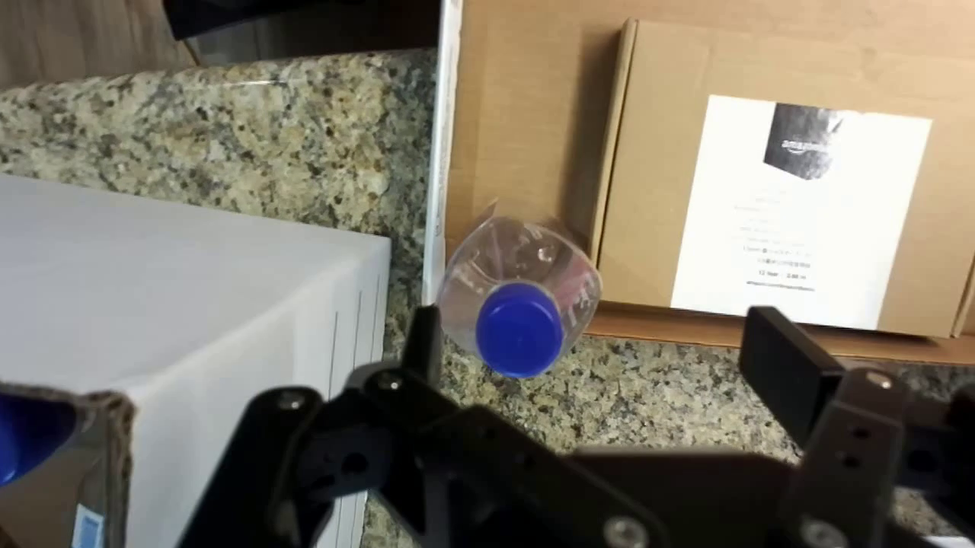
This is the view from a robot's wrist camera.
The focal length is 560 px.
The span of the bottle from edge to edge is 6.2 centimeters.
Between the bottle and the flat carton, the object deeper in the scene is the flat carton.
